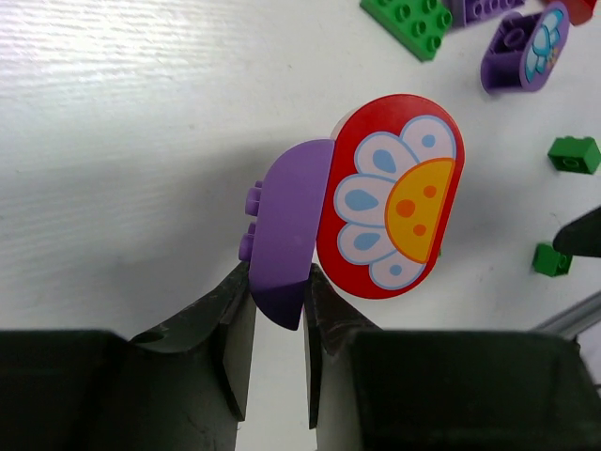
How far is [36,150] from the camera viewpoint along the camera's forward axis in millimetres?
159

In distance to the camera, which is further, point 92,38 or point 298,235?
point 92,38

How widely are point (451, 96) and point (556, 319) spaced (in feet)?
1.17

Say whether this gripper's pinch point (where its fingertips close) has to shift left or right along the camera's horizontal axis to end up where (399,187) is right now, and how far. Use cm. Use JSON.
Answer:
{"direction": "right", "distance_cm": 3.7}

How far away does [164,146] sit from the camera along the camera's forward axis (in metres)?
0.18

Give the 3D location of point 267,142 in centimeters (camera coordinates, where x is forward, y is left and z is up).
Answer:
(21.0, 1.5, 4.9)

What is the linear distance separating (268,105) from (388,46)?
3.65 inches

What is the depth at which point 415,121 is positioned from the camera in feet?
0.35

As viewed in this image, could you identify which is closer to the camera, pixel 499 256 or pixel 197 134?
pixel 197 134

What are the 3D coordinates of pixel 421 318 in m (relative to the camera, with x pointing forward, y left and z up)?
(0.325, -0.113, -0.079)

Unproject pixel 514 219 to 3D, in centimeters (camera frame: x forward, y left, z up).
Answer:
(35.5, -21.4, 0.9)

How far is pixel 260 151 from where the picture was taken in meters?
0.21

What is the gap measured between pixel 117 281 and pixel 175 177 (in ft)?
0.20

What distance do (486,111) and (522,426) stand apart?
1.046ft

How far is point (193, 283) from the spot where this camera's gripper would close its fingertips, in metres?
0.08

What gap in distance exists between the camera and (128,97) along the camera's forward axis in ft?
0.56

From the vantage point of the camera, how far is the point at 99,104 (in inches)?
6.52

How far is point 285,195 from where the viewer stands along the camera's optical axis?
111 millimetres

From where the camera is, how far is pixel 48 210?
0.17 meters

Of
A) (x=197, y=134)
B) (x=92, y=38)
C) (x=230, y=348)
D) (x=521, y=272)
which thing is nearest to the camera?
(x=230, y=348)

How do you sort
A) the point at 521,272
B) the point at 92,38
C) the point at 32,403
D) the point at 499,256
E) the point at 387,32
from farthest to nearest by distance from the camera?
the point at 521,272 → the point at 499,256 → the point at 387,32 → the point at 92,38 → the point at 32,403

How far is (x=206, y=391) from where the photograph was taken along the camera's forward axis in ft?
0.23

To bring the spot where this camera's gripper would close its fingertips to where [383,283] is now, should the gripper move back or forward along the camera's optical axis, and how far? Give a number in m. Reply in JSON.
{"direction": "back", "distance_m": 0.029}

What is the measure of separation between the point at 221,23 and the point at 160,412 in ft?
0.60

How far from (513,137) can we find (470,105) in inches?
2.73

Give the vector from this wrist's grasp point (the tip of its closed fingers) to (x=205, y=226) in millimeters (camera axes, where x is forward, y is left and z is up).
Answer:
(56, 44, 18)
